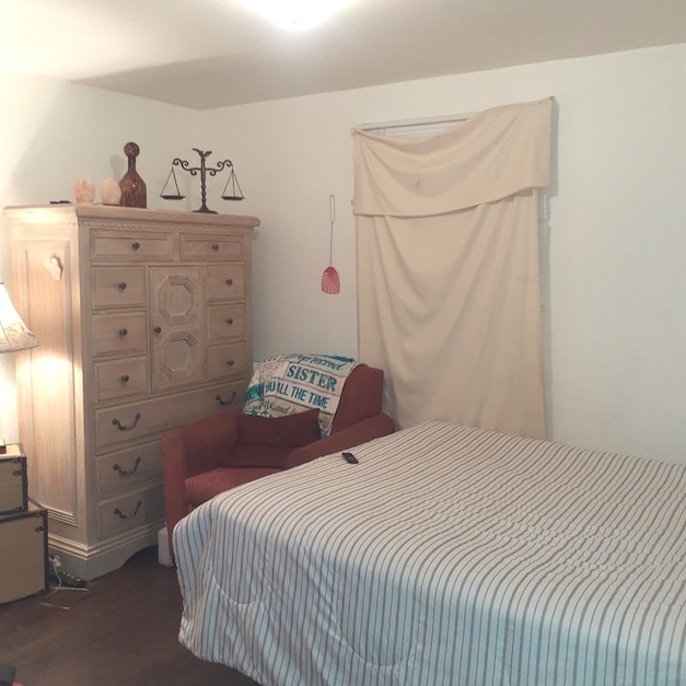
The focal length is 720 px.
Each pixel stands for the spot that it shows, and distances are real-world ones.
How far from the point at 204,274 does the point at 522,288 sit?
164cm

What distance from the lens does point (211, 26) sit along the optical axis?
2733 mm

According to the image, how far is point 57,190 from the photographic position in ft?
12.1

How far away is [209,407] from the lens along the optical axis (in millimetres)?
3855

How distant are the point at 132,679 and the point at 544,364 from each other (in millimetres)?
2177

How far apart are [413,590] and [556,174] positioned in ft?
7.00

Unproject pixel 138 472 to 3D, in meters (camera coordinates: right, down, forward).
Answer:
(-1.00, 0.63, 3.52)

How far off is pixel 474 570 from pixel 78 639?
5.77 ft

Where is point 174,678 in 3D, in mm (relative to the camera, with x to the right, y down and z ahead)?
(-598, 1193, 2549)

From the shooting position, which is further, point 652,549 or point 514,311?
point 514,311

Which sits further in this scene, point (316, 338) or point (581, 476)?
point (316, 338)

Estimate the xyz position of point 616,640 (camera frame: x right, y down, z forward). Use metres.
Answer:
(0.61, 0.66, 1.59)

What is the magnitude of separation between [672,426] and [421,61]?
1.97 meters

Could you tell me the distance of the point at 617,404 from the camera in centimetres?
322

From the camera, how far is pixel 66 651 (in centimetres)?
273

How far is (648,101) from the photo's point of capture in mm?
3035

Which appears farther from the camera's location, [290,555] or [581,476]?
[581,476]

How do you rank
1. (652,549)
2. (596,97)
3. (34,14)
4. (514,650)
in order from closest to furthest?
1. (514,650)
2. (652,549)
3. (34,14)
4. (596,97)

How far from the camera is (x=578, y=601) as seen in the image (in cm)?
171

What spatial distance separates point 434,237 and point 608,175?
0.85m

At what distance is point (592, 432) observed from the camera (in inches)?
130

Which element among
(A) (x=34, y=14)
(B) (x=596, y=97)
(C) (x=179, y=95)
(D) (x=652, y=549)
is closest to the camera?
(D) (x=652, y=549)

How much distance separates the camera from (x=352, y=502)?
233 centimetres
